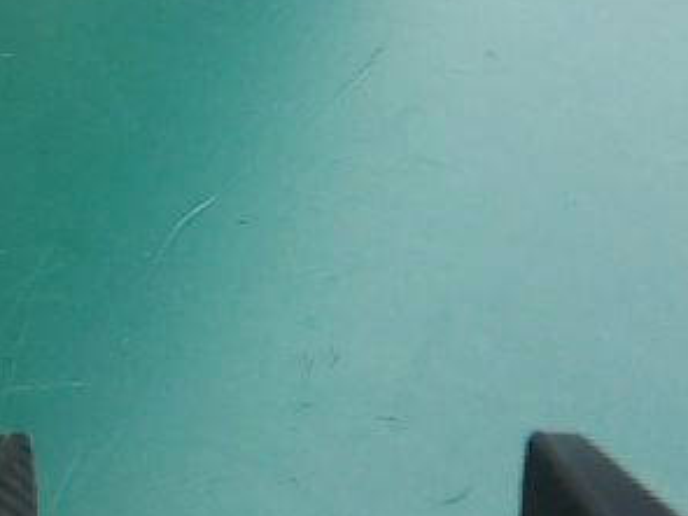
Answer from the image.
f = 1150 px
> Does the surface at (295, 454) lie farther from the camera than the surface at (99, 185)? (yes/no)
No.
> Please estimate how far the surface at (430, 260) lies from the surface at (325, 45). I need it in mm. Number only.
90
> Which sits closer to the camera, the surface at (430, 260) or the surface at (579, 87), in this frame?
surface at (430, 260)
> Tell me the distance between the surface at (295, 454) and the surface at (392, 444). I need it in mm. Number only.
23
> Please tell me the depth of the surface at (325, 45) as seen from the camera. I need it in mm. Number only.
360
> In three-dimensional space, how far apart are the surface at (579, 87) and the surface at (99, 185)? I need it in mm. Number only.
150
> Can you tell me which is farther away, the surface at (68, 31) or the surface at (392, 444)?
surface at (68, 31)
